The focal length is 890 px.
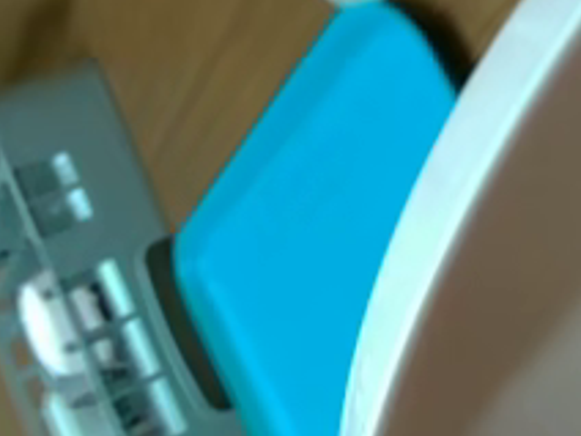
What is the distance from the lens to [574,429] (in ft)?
0.36

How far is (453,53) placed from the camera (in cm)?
37.4

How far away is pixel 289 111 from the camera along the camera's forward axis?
49.2cm

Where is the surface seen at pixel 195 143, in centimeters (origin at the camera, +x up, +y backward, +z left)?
(5.4, -64.9, 6.7)

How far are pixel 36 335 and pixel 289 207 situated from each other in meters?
0.42

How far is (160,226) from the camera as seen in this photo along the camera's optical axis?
0.75 m

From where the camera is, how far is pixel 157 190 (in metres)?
0.76

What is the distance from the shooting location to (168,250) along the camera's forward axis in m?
0.75

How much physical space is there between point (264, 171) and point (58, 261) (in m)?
0.24

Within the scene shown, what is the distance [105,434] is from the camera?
0.95 m

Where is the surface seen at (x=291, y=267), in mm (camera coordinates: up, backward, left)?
(-31, -577, -2)

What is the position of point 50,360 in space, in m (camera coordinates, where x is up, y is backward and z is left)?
(-0.137, -0.873, 0.229)

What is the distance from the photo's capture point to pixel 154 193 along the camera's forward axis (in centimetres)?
75.4

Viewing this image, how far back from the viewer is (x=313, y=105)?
0.48 m
